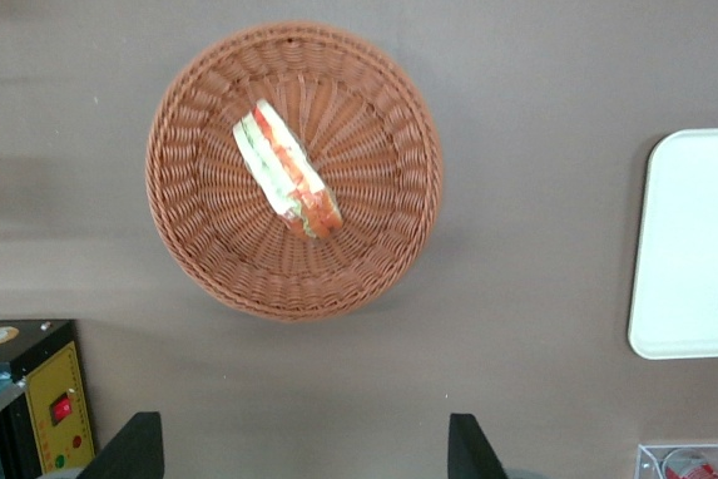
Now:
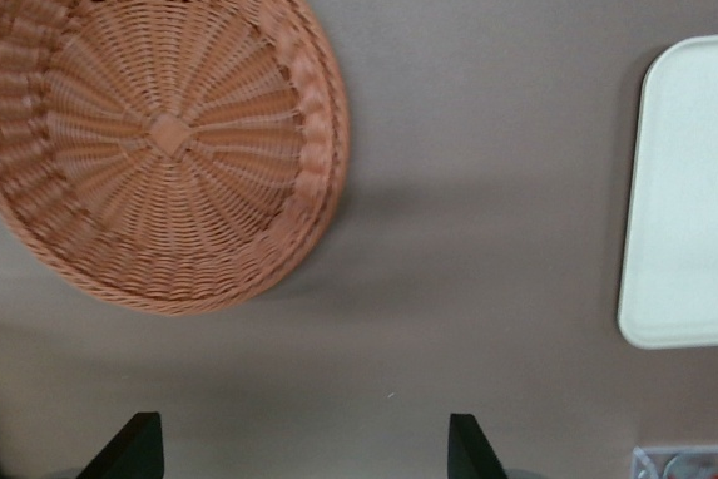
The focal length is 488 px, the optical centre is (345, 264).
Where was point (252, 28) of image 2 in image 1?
[368, 105]
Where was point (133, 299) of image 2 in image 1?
[258, 307]
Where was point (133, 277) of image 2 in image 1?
[256, 290]
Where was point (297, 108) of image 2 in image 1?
[397, 165]
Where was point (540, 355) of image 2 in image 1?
[567, 365]
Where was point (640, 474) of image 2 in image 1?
[645, 466]
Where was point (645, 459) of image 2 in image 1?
[649, 453]
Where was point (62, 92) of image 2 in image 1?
[212, 143]
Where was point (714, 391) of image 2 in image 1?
[701, 398]
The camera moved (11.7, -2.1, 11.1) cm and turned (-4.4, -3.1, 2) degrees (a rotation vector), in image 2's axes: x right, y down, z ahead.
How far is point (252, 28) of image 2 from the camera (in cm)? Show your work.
In image 1: (368, 105)
Lens distortion: small
With the camera's turn undone = (368, 105) rotated by (4.4, 3.1, -2) degrees = (389, 60)
Parallax in x = 389 − 252 = 137 px
Pixels from centre = 389 − 345 = 44 px
Depth = (focal length × move right − pixels from centre × move ahead) ÷ parallax = (488 × 11.7 − 44 × 11.1) ÷ 137 = (5709.6 − 488.4) ÷ 137 = 5221.2 ÷ 137 = 38.1 cm
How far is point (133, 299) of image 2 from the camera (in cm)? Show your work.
In image 1: (258, 307)
Lens distortion: small
With the camera's turn undone = (258, 307) rotated by (4.4, 3.1, -2) degrees = (286, 272)
Parallax in x = 286 − 133 = 153 px
Pixels from centre = 286 − 345 = -59 px
Depth = (focal length × move right − pixels from centre × move ahead) ÷ parallax = (488 × 11.7 − (-59) × 11.1) ÷ 153 = (5709.6 − (-654.9)) ÷ 153 = 6364.5 ÷ 153 = 41.6 cm
